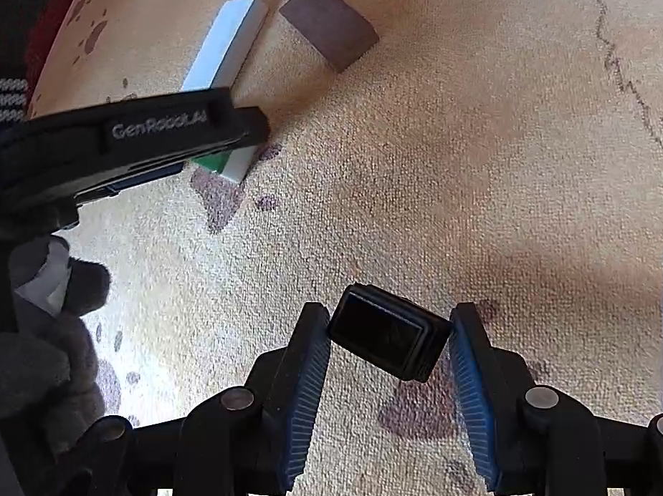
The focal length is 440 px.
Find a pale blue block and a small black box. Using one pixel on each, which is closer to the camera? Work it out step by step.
Pale blue block: at (229, 41), depth ≈ 23.1 cm
Small black box: at (390, 338), depth ≈ 11.0 cm
Compare the depths: 11.0 < 23.1
Answer: small black box
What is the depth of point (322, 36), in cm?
20.5
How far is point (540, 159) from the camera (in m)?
0.162
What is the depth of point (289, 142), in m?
0.211
